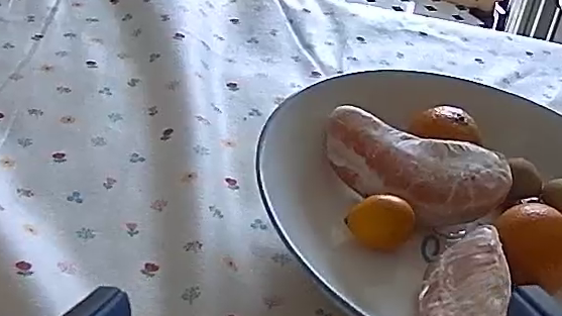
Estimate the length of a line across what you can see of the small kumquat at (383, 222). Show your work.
True size ≈ 2.9 cm
Edges: (352, 238), (411, 208)
Size in the image = √((411 - 352)² + (238 - 208)²) = 66 px
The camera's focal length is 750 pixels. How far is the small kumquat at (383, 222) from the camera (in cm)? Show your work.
Distance = focal length × true size / size in the image = 750 × 2.9 / 66 = 33.0 cm
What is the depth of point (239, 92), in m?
0.423
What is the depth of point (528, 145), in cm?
39.7
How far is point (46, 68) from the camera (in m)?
0.400
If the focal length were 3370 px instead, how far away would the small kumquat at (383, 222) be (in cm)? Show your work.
Distance = focal length × true size / size in the image = 3370 × 2.9 / 66 = 148.1 cm
